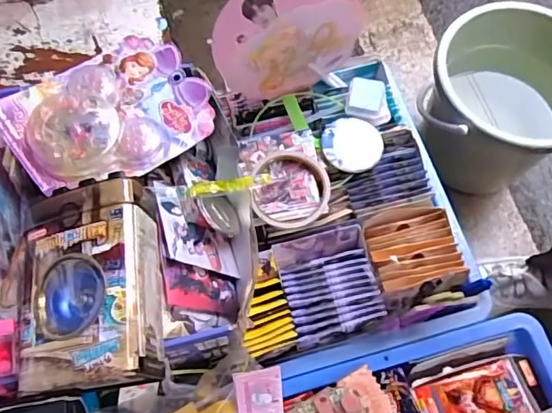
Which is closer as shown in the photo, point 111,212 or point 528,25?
point 111,212

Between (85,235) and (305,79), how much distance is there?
0.35m

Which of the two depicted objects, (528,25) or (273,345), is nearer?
(273,345)

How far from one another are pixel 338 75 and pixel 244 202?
26.0 cm

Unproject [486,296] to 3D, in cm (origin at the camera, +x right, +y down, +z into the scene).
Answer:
(23.8, 10.2, 59.0)

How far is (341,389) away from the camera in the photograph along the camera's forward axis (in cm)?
54.6

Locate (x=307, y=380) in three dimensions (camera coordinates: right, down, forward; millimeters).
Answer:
(34, 188, 565)

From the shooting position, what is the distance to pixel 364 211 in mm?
605

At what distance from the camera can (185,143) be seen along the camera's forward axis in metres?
0.53

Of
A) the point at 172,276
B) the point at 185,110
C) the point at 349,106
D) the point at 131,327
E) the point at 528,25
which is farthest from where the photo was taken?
the point at 528,25

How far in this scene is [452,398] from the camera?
22.67 inches

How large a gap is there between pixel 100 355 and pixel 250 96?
0.37m

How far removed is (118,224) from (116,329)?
85mm

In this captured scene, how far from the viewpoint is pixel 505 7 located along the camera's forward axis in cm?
78.8

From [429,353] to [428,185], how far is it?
0.20 m

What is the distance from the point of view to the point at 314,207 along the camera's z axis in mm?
590

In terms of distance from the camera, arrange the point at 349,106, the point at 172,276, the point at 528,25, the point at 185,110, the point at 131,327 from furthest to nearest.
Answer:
the point at 528,25
the point at 349,106
the point at 185,110
the point at 172,276
the point at 131,327

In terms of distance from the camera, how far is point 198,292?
1.630ft

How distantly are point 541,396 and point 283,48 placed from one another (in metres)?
0.48

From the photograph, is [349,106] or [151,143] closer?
[151,143]

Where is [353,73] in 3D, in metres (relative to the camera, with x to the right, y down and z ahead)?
(0.104, -0.178, 0.700)

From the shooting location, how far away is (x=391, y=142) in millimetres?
650

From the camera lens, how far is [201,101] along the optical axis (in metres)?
0.54
